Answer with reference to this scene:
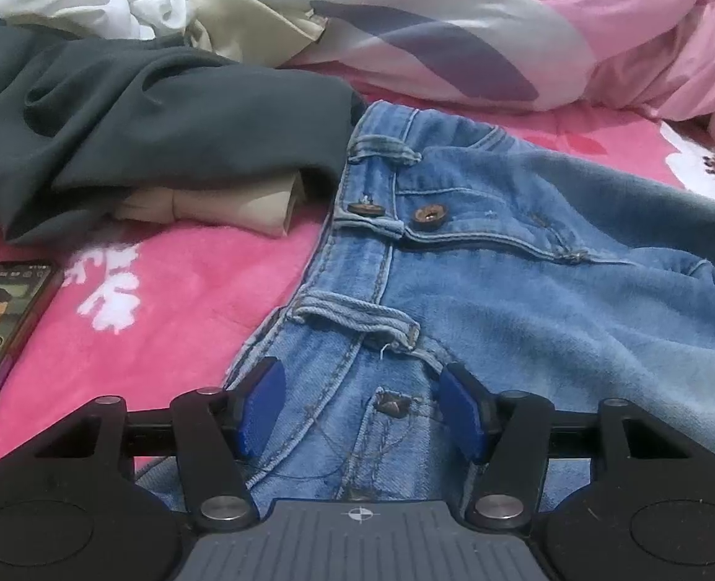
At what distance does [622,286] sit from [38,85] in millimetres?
363

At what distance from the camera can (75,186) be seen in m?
0.20

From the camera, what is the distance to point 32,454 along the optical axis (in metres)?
0.07

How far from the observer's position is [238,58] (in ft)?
1.50

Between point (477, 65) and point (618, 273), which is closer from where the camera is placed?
point (618, 273)

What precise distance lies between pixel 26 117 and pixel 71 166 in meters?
0.08

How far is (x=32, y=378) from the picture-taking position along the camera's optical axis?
0.516 feet

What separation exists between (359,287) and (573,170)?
144 mm

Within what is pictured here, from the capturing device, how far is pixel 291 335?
185 mm

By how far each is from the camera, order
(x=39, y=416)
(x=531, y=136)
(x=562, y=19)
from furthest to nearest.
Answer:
(x=531, y=136), (x=562, y=19), (x=39, y=416)

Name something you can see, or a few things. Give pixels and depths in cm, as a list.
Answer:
- pink flowered bed cover (163, 285): 20.4 cm
- beige folded garment (212, 210): 23.2 cm

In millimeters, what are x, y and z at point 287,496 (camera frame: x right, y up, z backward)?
(-22, -64, -135)

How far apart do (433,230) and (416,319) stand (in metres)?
0.06

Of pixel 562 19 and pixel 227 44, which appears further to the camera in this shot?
pixel 227 44

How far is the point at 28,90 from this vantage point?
9.12 inches

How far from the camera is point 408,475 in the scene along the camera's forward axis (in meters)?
0.14

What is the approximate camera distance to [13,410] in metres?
0.14

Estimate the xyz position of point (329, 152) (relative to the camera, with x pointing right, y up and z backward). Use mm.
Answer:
(-16, 75, -248)
